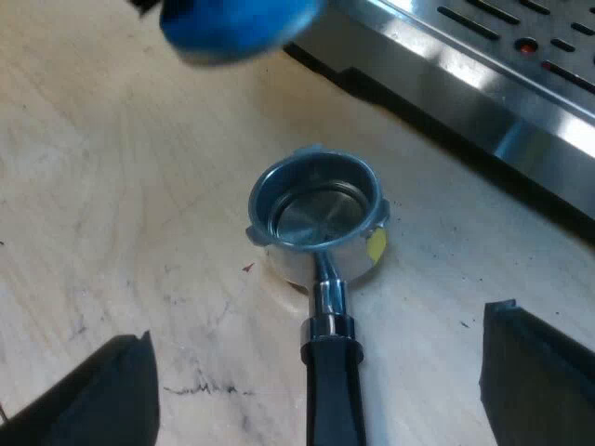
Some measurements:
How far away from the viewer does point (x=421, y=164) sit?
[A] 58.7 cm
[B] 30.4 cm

B

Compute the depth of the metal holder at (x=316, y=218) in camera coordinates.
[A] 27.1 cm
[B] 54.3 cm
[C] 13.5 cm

A

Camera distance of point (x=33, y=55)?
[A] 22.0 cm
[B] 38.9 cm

B

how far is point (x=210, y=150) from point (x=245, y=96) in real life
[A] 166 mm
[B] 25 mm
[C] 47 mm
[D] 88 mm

C

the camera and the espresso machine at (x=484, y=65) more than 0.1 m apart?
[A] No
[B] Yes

B

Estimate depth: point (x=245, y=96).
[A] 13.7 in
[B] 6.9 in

A

